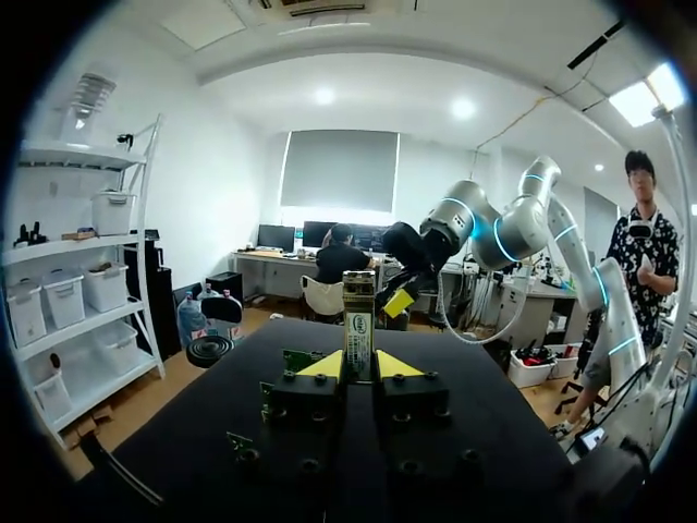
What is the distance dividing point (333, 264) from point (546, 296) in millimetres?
1902

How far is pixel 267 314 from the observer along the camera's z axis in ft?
8.55

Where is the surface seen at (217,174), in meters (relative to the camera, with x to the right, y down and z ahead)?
(-1.639, -1.058, 2.130)

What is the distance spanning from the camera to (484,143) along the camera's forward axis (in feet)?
8.41

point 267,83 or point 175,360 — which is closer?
point 175,360

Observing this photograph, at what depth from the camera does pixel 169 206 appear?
5.056 ft

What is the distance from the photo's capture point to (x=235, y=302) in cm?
122.1

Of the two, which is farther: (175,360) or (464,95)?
(464,95)

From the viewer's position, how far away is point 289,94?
198.2 cm

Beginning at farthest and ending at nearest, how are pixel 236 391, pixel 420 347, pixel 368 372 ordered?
pixel 420 347, pixel 236 391, pixel 368 372

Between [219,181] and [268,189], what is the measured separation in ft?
3.33

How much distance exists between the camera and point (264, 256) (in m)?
2.53

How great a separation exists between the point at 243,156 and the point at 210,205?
2.864 ft

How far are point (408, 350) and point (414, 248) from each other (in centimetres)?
35.0

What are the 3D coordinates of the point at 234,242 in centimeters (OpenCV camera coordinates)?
(-161.4, -31.1, 265.9)

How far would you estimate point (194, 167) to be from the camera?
175.8cm

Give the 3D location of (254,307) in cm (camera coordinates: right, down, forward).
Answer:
(-136.0, 53.9, 272.8)

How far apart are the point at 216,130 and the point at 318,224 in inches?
71.55

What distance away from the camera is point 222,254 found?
8.031ft

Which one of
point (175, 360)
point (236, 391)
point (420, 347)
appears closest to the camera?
point (236, 391)

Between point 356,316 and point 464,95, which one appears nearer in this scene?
point 356,316

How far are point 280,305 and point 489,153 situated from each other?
3744mm

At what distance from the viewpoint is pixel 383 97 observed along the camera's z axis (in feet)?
6.64
